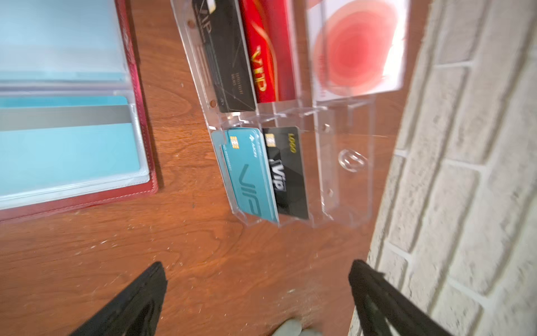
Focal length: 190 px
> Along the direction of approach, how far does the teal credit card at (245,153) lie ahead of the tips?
About 0.089 m.
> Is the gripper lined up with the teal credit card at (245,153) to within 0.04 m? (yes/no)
Yes.
